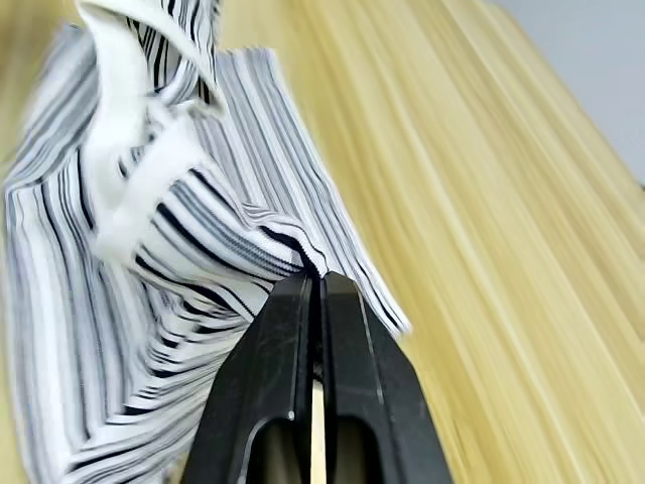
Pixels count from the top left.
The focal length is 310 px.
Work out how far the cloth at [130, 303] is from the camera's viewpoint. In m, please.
0.174 m.
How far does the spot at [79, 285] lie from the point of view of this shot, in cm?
17.0 cm.
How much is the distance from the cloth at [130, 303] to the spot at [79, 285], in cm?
2.8 cm.
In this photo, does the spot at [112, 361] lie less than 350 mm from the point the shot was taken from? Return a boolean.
True
